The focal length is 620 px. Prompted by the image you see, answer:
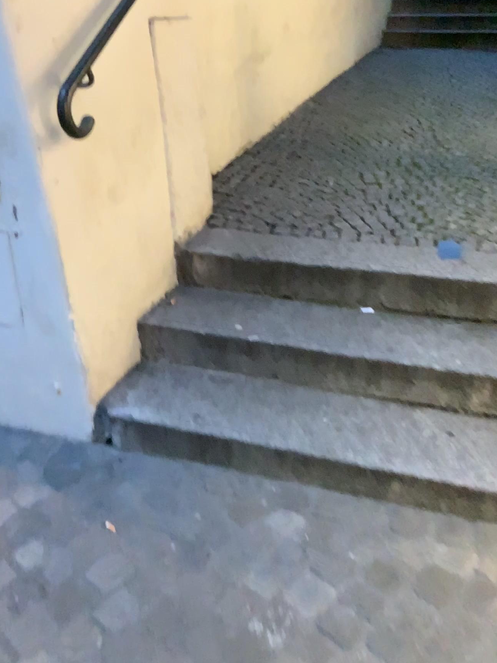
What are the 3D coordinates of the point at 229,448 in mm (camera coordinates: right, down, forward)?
(-55, 334, 1788)

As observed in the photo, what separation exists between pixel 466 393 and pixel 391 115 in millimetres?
2774

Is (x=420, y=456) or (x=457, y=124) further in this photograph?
(x=457, y=124)

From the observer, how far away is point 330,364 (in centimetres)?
190

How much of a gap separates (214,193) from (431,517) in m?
1.67

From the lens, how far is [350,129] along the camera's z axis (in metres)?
3.64

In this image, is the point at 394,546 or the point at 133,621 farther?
the point at 394,546

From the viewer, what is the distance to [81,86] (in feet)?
5.34

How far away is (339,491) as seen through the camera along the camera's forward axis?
169 cm

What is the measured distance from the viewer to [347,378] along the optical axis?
1879 mm

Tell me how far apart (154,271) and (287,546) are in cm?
103

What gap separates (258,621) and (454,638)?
41cm

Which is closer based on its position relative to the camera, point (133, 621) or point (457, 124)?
point (133, 621)

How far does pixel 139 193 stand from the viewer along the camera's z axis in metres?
1.99

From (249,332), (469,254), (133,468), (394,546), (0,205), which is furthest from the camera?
(469,254)

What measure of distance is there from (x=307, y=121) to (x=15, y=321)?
2589 millimetres

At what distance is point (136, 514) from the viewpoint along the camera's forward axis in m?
1.65

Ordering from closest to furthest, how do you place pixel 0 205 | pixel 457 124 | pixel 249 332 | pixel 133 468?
1. pixel 0 205
2. pixel 133 468
3. pixel 249 332
4. pixel 457 124

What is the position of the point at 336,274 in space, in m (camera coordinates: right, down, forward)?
(0.29, -0.19, 2.06)

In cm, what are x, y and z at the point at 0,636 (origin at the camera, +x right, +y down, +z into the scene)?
(-53, 66, 136)

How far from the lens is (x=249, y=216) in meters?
2.47

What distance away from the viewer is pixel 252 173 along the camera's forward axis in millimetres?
2896

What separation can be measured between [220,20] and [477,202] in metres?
1.35
